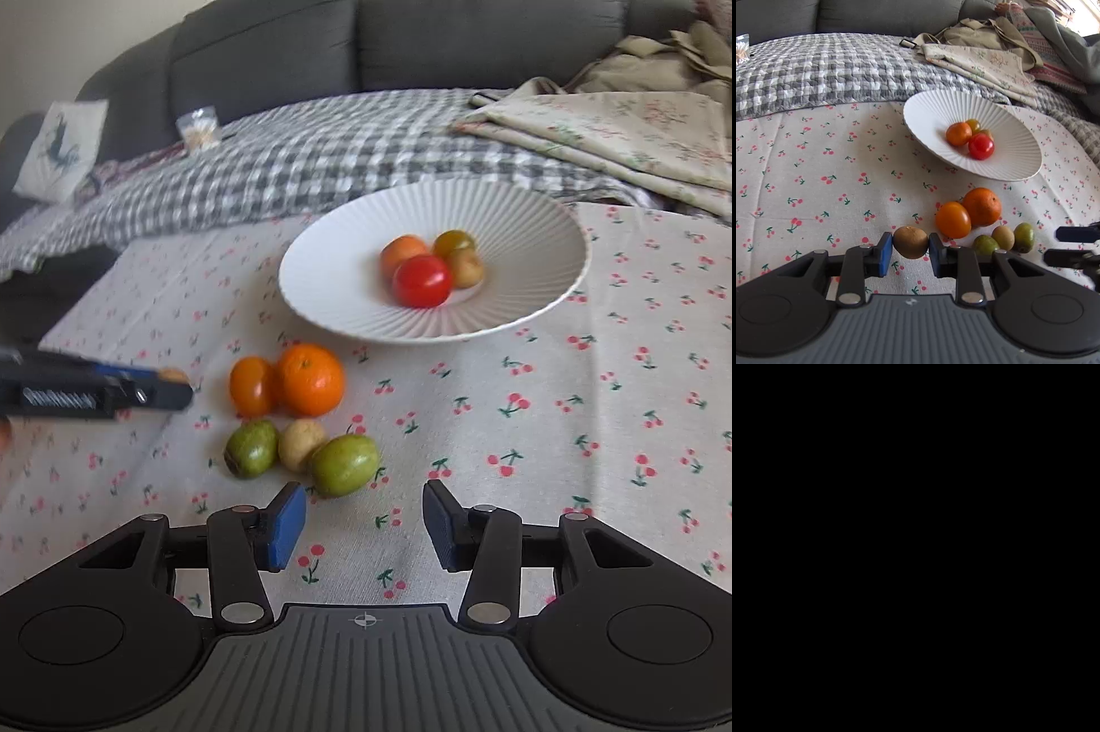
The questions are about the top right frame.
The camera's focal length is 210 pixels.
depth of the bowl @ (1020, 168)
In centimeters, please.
25.9
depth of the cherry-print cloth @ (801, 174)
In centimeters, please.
22.2
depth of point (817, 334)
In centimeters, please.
4.0
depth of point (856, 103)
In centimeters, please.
33.1
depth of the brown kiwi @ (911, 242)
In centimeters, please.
13.6
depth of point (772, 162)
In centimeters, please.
22.3
